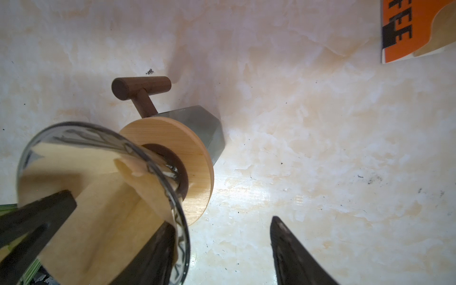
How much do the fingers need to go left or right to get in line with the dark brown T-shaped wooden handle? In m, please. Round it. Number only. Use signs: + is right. -0.08
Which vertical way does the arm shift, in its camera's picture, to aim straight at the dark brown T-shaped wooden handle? up
